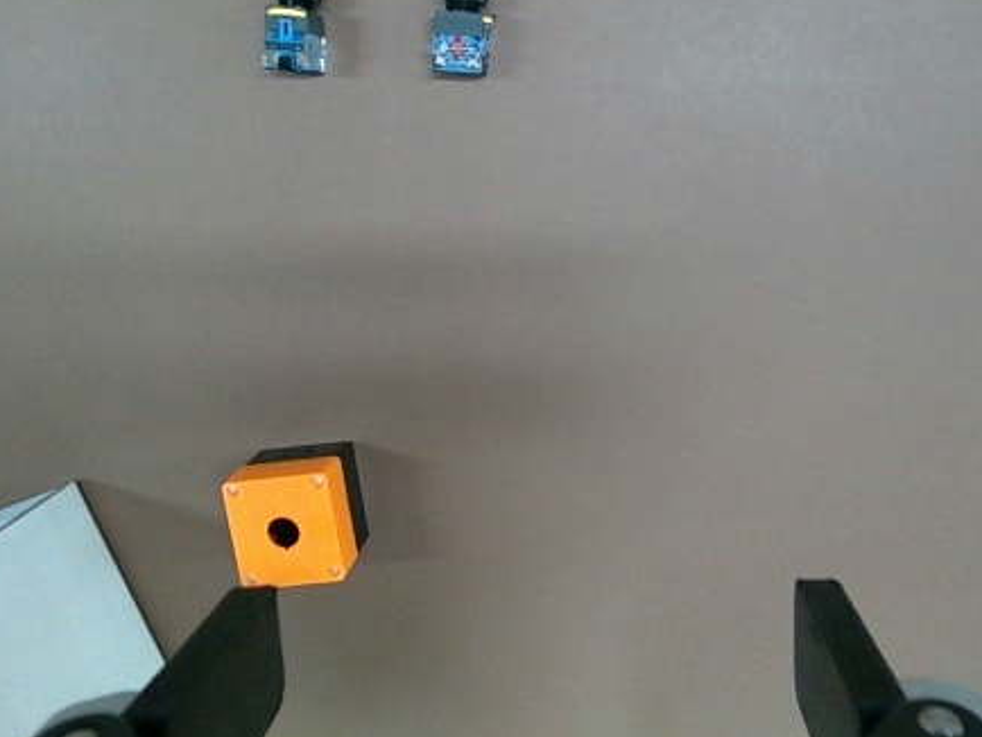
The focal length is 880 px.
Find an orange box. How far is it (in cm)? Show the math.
Position in the image: (290, 503)
Opposite edges: (230, 527), (359, 506)
Size in the image = √((359 - 230)² + (527 - 506)²) = 131 px
Actual size ≈ 8.5 cm
Distance from the camera = focal length × actual size / size in the image = 880 × 8.5 / 131 = 57.1 cm
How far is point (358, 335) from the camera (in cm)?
62.8
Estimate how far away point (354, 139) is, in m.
0.60
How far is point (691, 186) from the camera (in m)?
0.60
